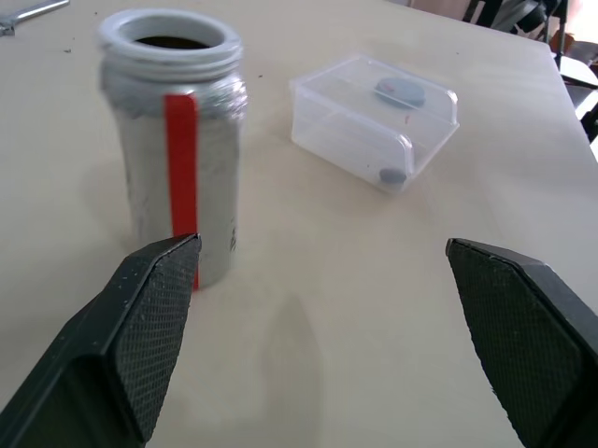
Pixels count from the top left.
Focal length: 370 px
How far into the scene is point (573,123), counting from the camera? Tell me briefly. The distance from the camera to point (573,123) is 371 millimeters.
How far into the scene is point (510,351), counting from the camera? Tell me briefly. The distance from the camera to point (510,351) is 72 millimeters.
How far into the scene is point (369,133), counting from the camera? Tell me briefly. The distance from the camera to point (369,133) is 242 millimeters.
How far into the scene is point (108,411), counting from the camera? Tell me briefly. The distance from the camera to point (108,411) is 61 millimeters.
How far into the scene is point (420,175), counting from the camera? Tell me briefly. The distance from the camera to point (420,175) is 262 millimeters.
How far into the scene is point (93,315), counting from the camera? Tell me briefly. The distance from the camera to point (93,315) is 62 millimeters.
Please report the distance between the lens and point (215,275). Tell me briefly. The distance from the camera to point (215,275) is 177 millimeters.
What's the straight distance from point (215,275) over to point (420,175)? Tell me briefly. From point (215,275) to point (420,175) it is 163 millimeters.
